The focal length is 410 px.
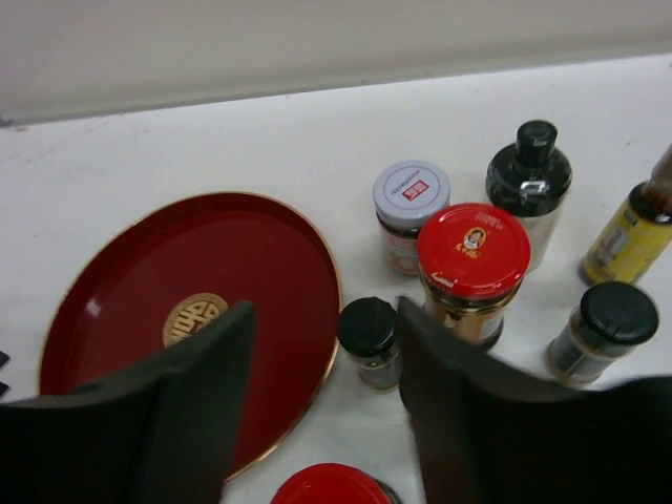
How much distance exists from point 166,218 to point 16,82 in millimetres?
402

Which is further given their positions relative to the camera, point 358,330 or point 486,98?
point 486,98

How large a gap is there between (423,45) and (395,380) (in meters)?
0.418

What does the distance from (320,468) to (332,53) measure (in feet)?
1.664

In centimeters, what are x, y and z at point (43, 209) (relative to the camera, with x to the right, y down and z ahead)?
(-39.5, -6.2, 54.8)

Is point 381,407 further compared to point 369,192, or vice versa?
point 369,192

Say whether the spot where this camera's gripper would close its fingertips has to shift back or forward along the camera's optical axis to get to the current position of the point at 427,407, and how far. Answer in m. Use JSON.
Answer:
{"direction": "back", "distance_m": 0.053}

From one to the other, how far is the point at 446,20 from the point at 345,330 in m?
0.416

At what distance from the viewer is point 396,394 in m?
0.342

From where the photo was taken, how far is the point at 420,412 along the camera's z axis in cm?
10.5

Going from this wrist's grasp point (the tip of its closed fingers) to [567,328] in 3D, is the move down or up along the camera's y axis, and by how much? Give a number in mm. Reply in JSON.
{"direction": "down", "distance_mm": 31}

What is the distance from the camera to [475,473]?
2.56 inches

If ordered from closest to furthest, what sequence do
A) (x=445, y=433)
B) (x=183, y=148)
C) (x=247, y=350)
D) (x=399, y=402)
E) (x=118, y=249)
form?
1. (x=445, y=433)
2. (x=247, y=350)
3. (x=399, y=402)
4. (x=118, y=249)
5. (x=183, y=148)

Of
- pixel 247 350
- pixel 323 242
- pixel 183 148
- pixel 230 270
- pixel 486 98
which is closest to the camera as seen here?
pixel 247 350

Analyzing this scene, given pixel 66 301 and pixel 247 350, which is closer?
pixel 247 350

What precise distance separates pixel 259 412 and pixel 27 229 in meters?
0.419

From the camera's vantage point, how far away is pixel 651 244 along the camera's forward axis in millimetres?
284

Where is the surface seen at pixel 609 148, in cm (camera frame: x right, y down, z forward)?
(28.6, -11.3, 43.0)

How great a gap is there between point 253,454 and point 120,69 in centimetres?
55.9

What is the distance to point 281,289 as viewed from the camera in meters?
0.410

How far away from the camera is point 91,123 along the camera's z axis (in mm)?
633

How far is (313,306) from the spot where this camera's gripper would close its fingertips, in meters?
0.245

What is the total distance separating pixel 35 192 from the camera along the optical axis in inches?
22.46

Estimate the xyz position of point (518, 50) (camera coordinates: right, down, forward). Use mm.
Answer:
(226, -257, 513)

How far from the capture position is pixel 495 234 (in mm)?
247

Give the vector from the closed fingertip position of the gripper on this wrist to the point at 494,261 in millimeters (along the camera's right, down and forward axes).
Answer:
(95, -16, 89)

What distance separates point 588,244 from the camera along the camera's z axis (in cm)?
37.9
